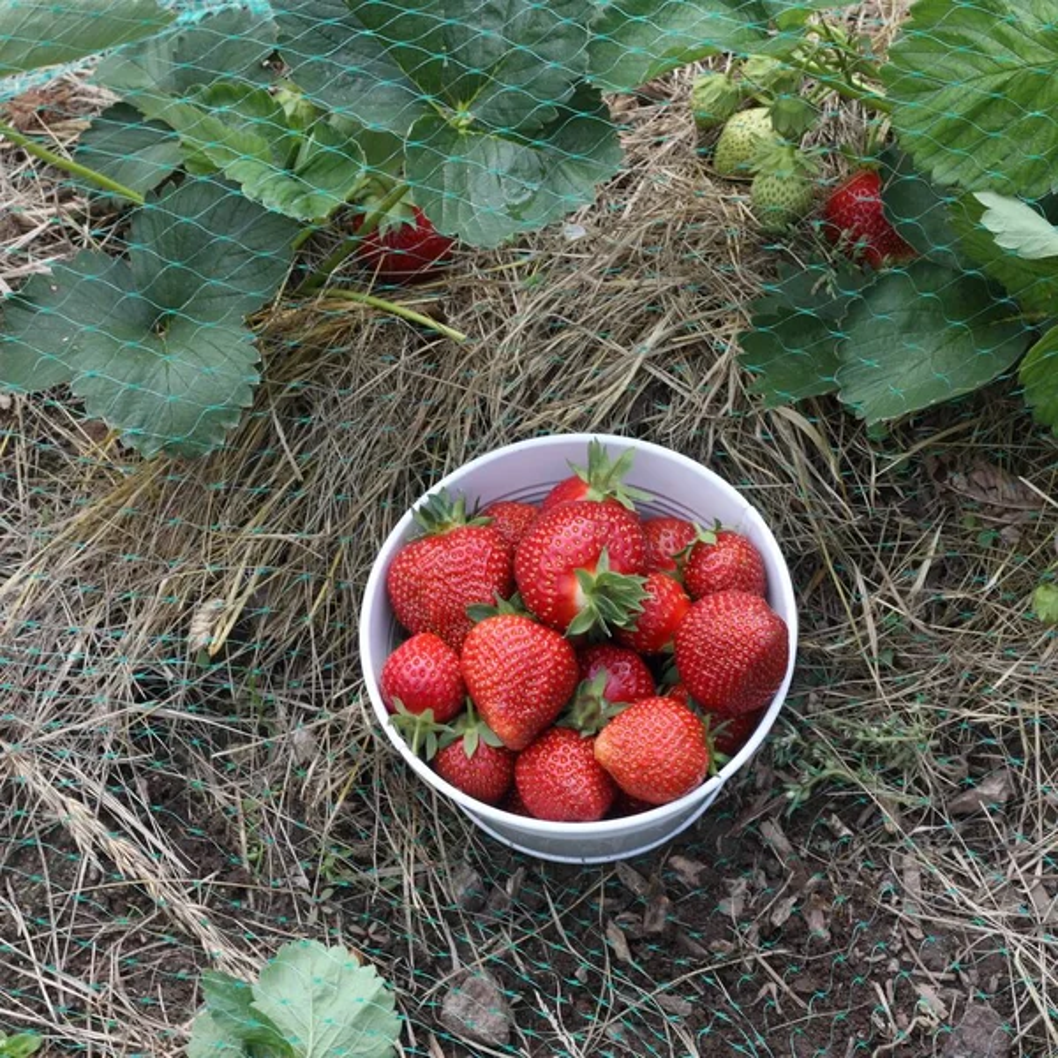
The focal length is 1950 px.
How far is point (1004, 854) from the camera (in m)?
0.79
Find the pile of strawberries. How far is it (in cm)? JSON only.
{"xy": [579, 648], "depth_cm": 74.2}
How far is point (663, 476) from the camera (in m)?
0.78
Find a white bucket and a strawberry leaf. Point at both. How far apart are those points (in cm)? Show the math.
White bucket: at (533, 484), depth ~ 79.5 cm
Strawberry leaf: at (510, 171), depth ~ 76.2 cm
Difference in the image plane ~ 12.1 cm
Depth difference = 79.5 - 76.2 = 3.3 cm
Total distance = sqrt(difference in the image plane**2 + depth difference**2) = sqrt(12.1**2 + 3.3**2) = 12.5 cm
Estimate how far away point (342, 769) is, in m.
0.81
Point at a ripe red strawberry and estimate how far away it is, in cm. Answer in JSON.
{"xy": [448, 572], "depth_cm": 73.7}
